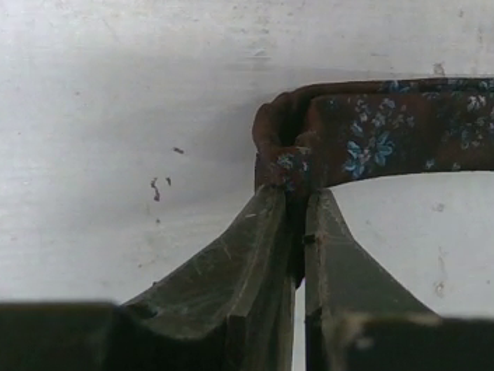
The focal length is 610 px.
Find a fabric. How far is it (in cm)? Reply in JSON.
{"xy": [342, 133], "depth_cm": 19.9}
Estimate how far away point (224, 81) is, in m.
0.218
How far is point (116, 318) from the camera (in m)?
0.039
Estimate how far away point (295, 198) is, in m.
0.139
